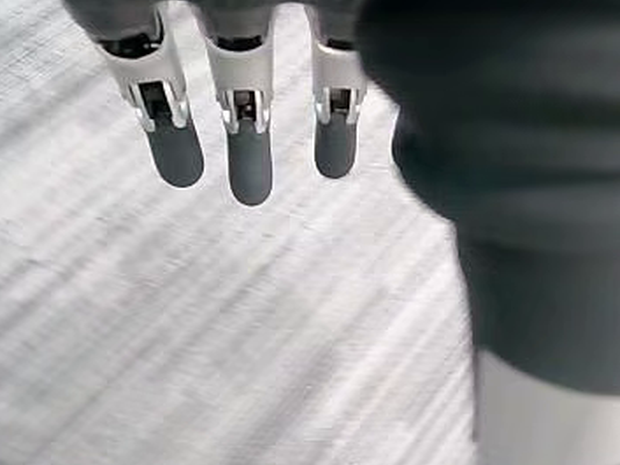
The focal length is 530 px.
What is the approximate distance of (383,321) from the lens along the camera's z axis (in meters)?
0.609

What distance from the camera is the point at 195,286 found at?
0.537 metres

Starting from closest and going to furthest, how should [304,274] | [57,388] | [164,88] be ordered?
1. [164,88]
2. [57,388]
3. [304,274]

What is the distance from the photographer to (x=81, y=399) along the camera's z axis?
1.580ft

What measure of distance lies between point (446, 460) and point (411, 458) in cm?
4.8

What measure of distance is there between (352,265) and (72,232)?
11.73 inches

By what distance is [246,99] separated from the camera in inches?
6.70

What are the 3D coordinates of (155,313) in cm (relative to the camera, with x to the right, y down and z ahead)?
(-15.5, 8.1, 51.8)

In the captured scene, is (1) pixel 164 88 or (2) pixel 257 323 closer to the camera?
(1) pixel 164 88

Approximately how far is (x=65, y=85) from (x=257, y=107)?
431mm

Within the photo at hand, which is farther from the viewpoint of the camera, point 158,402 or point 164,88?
point 158,402

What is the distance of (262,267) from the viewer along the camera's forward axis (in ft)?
1.854

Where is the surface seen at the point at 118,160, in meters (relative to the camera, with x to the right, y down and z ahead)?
(-0.194, -0.072, 0.531)

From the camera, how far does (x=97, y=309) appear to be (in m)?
0.500

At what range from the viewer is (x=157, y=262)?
52.7 cm

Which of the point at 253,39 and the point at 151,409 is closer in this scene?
the point at 253,39

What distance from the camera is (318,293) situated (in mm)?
584

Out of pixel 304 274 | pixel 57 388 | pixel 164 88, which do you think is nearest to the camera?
pixel 164 88

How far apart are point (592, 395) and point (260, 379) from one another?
19.72 inches

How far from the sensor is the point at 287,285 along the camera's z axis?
0.572 meters

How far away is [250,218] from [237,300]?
0.090 metres

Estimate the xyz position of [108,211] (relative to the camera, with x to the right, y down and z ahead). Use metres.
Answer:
(-0.201, -0.021, 0.519)
